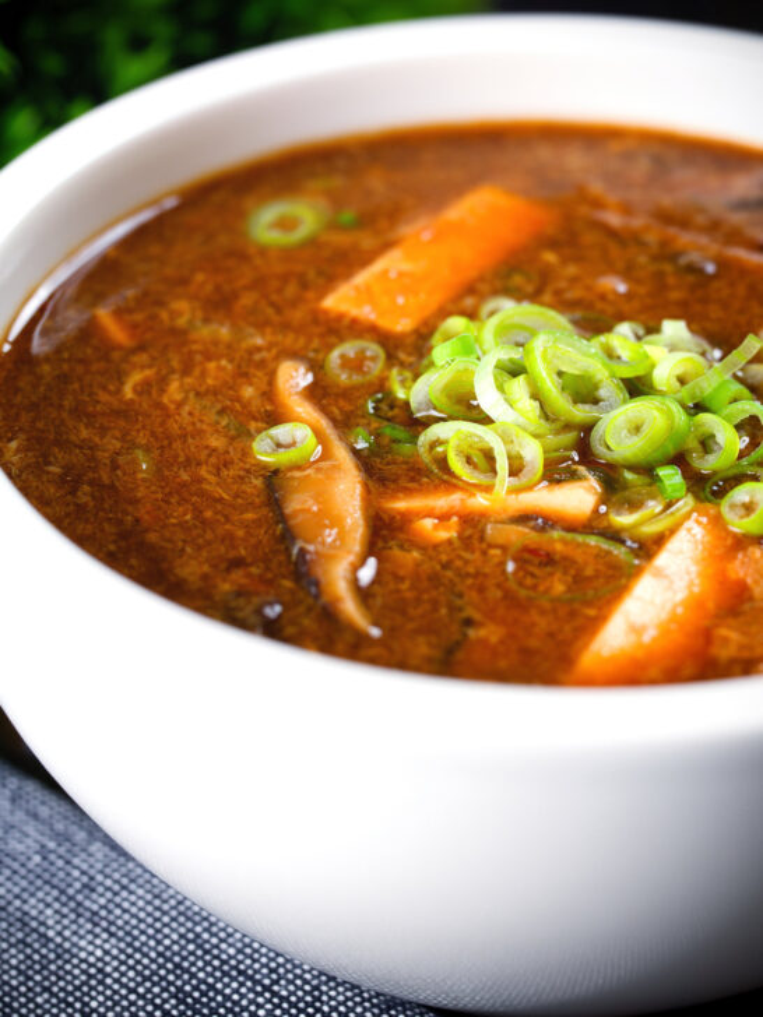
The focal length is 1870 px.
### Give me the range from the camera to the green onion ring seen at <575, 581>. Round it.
10 in

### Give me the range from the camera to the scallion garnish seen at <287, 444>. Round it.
11 in

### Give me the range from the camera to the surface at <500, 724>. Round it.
9 in

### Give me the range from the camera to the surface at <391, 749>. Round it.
9 in

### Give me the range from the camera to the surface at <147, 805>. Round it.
10 in

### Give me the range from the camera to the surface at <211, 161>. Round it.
14 in

